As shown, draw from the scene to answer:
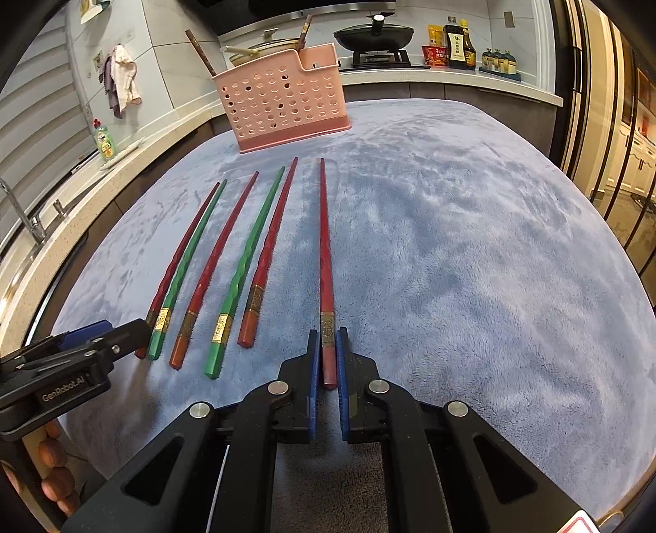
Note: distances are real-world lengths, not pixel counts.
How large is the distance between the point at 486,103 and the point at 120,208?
110.0 cm

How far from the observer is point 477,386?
0.301 feet

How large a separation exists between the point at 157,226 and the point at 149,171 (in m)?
0.364

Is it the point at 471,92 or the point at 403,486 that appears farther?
the point at 471,92

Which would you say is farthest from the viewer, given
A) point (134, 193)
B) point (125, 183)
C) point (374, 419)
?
point (134, 193)

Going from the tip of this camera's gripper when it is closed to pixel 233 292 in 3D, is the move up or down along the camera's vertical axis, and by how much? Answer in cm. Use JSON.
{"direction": "up", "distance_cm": 2.6}

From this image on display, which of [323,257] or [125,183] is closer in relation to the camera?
[323,257]

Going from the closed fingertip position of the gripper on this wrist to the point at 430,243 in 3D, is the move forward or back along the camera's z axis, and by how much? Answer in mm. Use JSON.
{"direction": "forward", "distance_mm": 23}

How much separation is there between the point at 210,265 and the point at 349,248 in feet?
0.344

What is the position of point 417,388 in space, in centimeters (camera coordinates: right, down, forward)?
(3.9, 5.0, 10.0)

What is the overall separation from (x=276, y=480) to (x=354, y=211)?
0.593 feet

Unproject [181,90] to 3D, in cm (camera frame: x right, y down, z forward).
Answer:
(-57.9, -72.3, 66.5)

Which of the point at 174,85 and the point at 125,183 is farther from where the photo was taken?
the point at 174,85

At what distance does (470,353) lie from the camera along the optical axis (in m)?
0.103

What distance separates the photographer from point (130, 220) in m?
0.315

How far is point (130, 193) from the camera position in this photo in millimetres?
426

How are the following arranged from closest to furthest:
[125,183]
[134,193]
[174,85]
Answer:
[125,183]
[134,193]
[174,85]

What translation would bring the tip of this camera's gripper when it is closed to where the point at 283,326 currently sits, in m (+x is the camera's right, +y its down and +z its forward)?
(-0.026, -0.009, 0.007)

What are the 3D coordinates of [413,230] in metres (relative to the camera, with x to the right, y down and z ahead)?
(0.057, -0.031, 0.164)

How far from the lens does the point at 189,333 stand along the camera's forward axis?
0.143 meters

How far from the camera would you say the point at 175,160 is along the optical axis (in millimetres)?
562

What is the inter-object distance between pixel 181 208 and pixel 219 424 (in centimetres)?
29.7

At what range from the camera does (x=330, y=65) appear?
0.263 m

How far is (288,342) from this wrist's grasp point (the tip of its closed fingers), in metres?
0.023

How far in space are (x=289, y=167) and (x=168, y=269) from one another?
0.571 feet

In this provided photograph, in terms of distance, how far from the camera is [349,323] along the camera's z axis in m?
0.130

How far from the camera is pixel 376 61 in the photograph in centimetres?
72.7
